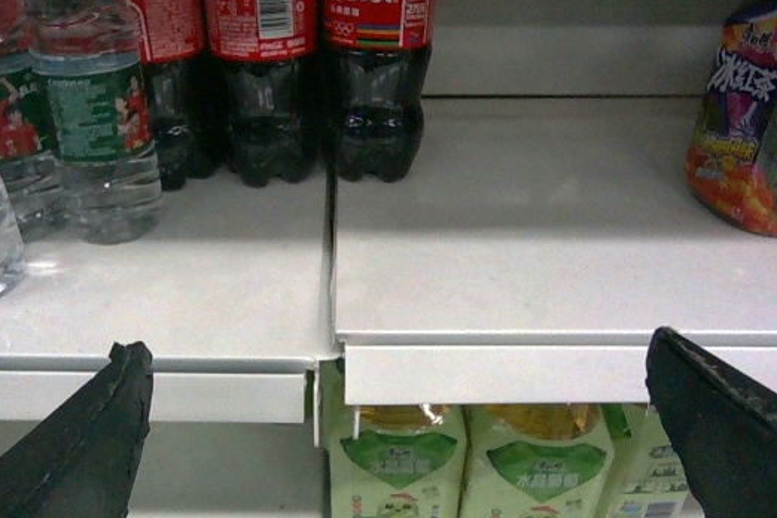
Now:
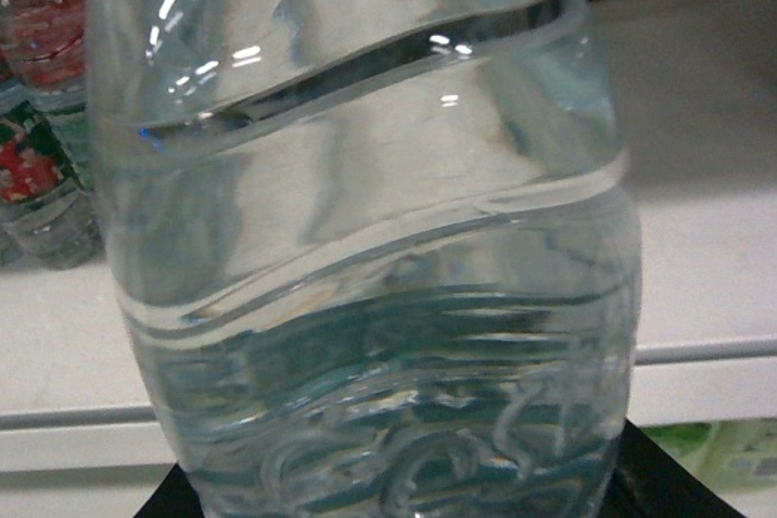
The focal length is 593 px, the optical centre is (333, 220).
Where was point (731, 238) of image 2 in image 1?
[626, 271]
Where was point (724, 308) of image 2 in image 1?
[619, 317]
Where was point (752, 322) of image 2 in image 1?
[640, 328]
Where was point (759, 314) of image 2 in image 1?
[646, 323]
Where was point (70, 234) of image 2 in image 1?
[35, 205]
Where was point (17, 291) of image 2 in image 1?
out of view
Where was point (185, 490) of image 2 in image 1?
on the gripper
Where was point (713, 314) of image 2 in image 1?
[610, 320]
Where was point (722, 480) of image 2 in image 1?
out of view
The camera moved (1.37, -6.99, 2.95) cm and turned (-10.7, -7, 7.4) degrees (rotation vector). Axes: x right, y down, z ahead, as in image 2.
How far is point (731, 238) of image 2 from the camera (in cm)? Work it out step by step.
Match in image 1: (626, 271)
Lens distortion: small
With the camera's turn undone = (626, 271) rotated by (10.7, 7, -7.4) degrees = (722, 113)
Disparity in y = 113 − 238 = -125 px
Pixels from centre = 113 − 220 = -107 px
Depth = (focal length × move down − pixels from centre × move ahead) ÷ disparity = (593 × (-6.99) − (-107) × 2.95) ÷ (-125) = (-4145.07 − (-315.65)) ÷ (-125) = -3829.42 ÷ (-125) = 30.6 cm
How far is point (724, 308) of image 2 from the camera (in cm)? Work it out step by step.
Match in image 1: (619, 317)
Lens distortion: small
With the camera's turn undone = (619, 317) rotated by (10.7, 7, -7.4) degrees = (715, 164)
Disparity in y = 164 − 308 = -144 px
Pixels from centre = 164 − 220 = -56 px
Depth = (focal length × move down − pixels from centre × move ahead) ÷ disparity = (593 × (-6.99) − (-56) × 2.95) ÷ (-144) = (-4145.07 − (-165.2)) ÷ (-144) = -3979.87 ÷ (-144) = 27.6 cm
